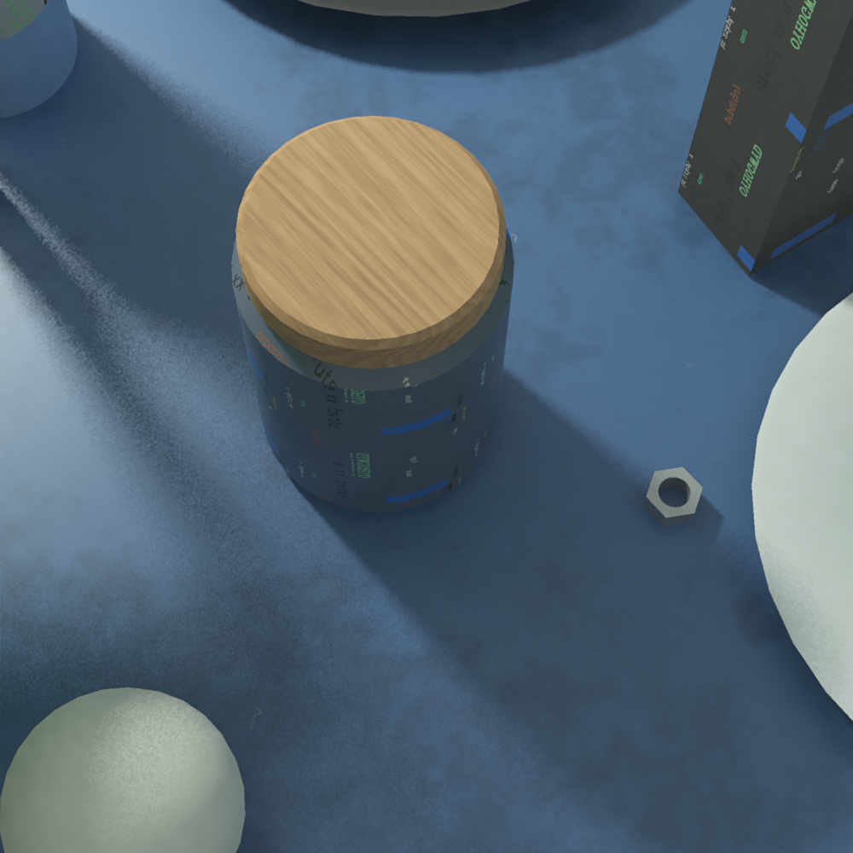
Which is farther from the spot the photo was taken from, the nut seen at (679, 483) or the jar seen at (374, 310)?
nut
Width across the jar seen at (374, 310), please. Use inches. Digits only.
3.0
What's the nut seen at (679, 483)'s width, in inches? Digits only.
0.6
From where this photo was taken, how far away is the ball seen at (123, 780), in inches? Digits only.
16.1
